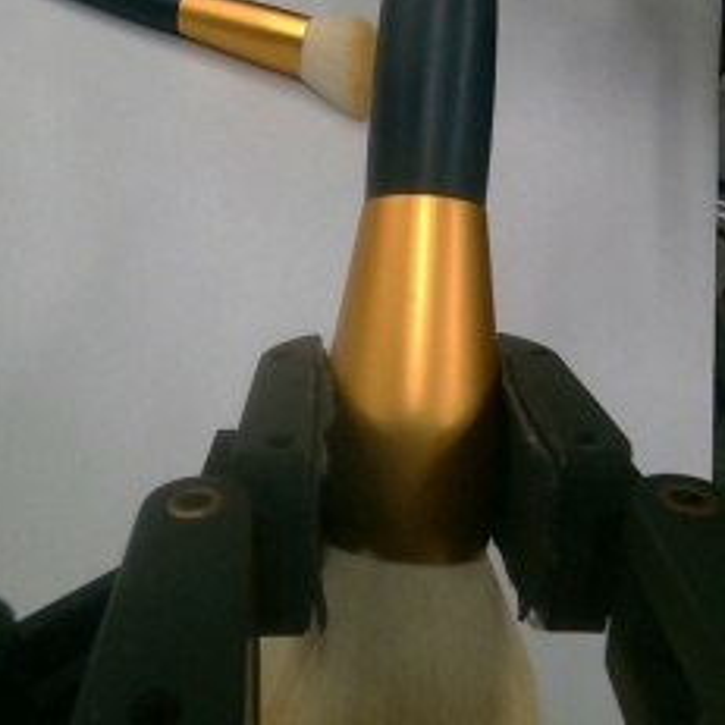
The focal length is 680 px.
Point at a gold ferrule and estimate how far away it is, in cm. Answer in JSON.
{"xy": [252, 29], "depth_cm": 23.9}
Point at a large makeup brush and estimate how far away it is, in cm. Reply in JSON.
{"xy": [415, 657], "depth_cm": 6.8}
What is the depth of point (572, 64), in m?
0.297
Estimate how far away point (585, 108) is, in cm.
28.6
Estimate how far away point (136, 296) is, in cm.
19.8
